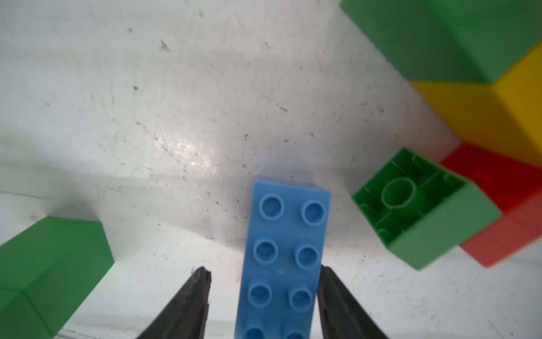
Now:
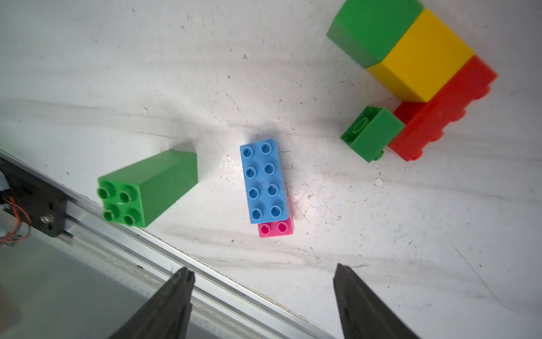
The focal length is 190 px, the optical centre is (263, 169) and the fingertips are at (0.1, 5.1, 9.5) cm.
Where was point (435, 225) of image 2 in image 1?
[469, 297]
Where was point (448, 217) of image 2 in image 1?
[489, 290]
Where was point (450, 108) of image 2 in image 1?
out of view
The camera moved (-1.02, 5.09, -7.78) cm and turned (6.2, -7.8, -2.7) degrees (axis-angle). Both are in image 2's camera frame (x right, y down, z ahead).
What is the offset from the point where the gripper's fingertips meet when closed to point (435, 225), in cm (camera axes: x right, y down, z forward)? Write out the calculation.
Same point in image 1: (469, 297)
Lens distortion: small
Corrected for the turn = (469, 297) rotated by (-6.2, 7.8, 2.7) degrees = (553, 373)
Shift in y = 373 − 225 = 148 px
Pixels from centre = 373 − 169 = 204 px
Depth = (focal length × move down − pixels from centre × move ahead) ÷ shift = (190 × 5.09 − 204 × (-7.78)) ÷ 148 = (967.1 − (-1587.12)) ÷ 148 = 2554.22 ÷ 148 = 17.3 cm
Right of the camera ≈ 15.7 cm
Down from the camera ≈ 4.7 cm
From the fingertips = (right, down, depth) − fingertips = (15.7, 4.7, 17.3) − (0.1, 5.1, 9.5) = (15.6, -0.4, 7.8) cm
Between the fingers? no
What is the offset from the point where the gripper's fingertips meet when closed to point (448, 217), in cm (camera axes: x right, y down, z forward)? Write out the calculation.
Same point in image 1: (489, 290)
Lens distortion: small
Corrected for the turn = (489, 290) rotated by (-6.2, 7.8, 2.7) degrees = (584, 368)
Shift in y = 368 − 217 = 151 px
Pixels from centre = 368 − 169 = 199 px
Depth = (focal length × move down − pixels from centre × move ahead) ÷ shift = (190 × 5.09 − 199 × (-7.78)) ÷ 151 = (967.1 − (-1548.22)) ÷ 151 = 2515.32 ÷ 151 = 16.7 cm
Right of the camera ≈ 16.4 cm
Down from the camera ≈ 3.9 cm
From the fingertips = (right, down, depth) − fingertips = (16.4, 3.9, 16.7) − (0.1, 5.1, 9.5) = (16.3, -1.2, 7.2) cm
Between the fingers? no
